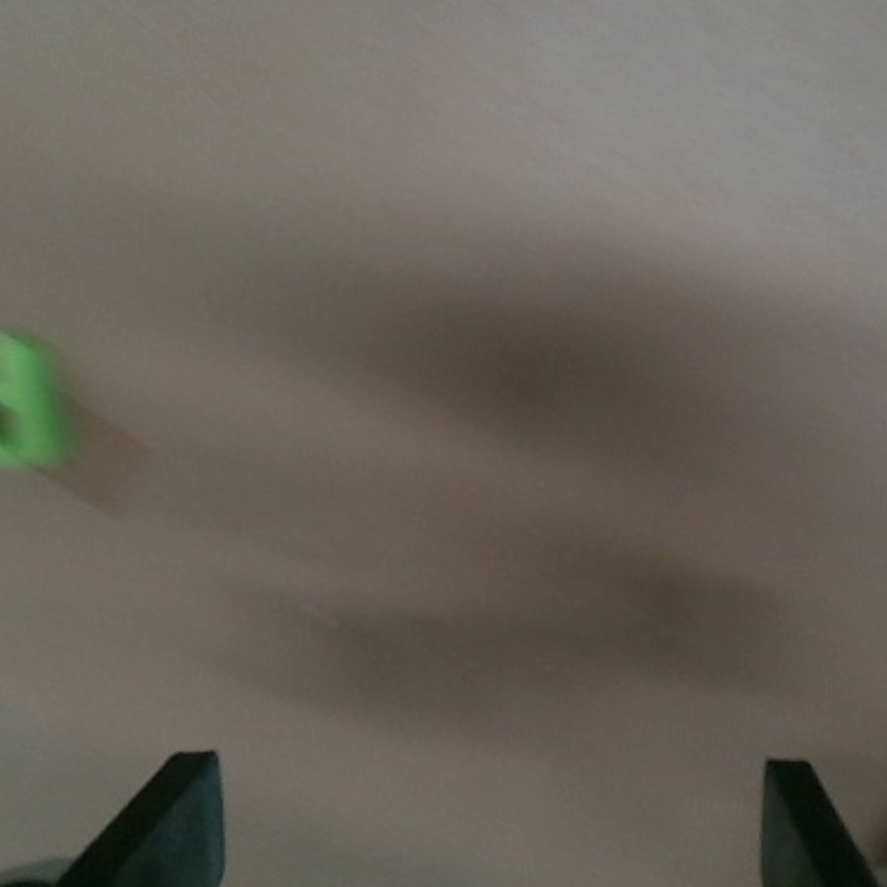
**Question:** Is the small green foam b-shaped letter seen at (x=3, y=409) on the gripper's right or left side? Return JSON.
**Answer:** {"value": "left"}

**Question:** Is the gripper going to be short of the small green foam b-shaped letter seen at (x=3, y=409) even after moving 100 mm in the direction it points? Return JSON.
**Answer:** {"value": false}

